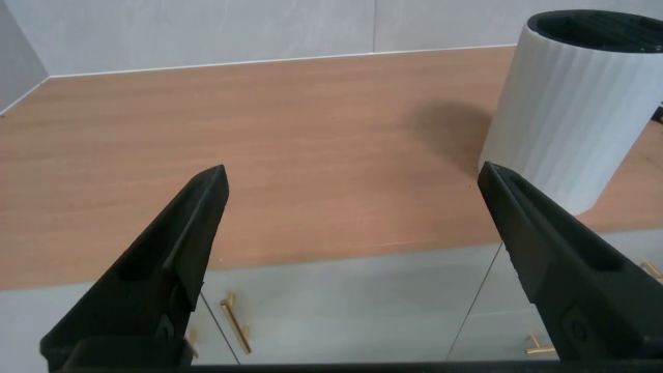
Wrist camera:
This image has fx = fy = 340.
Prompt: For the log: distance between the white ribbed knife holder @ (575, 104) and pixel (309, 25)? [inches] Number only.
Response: 23.9

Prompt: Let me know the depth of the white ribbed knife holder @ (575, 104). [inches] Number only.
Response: 12.9

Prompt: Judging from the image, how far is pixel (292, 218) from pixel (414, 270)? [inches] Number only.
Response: 7.0

